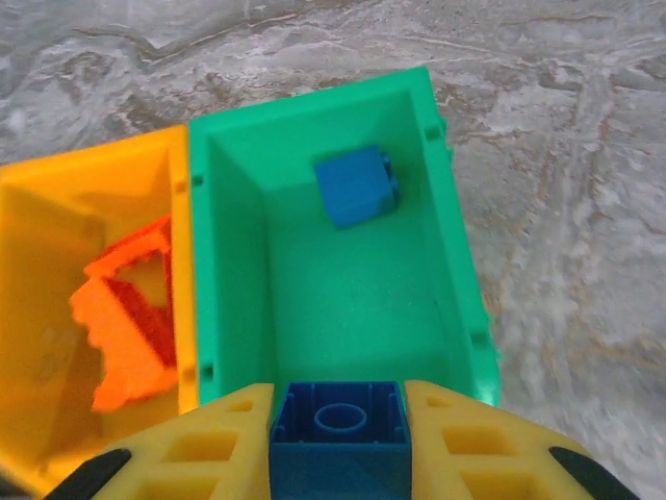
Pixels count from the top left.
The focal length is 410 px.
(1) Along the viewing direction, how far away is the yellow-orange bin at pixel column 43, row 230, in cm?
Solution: 23.7 cm
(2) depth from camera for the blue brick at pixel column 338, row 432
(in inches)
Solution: 3.5 in
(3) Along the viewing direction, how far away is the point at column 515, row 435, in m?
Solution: 0.066 m
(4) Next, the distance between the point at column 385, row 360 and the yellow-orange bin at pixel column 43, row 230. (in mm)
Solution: 214 mm
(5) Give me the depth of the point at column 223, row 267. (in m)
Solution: 0.189 m
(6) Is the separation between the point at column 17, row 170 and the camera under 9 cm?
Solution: No
